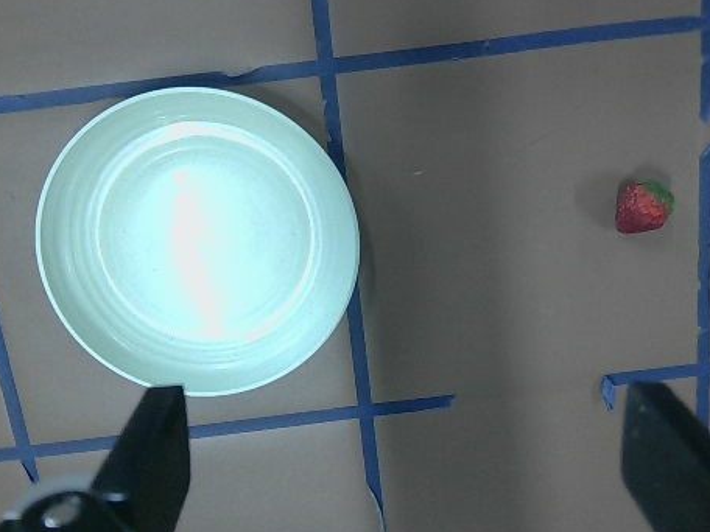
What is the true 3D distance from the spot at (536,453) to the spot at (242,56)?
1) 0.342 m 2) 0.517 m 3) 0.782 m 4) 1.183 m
1)
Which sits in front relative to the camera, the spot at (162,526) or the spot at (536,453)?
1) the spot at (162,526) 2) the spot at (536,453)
1)
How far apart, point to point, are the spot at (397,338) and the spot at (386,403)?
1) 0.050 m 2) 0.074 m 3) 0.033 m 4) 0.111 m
1)
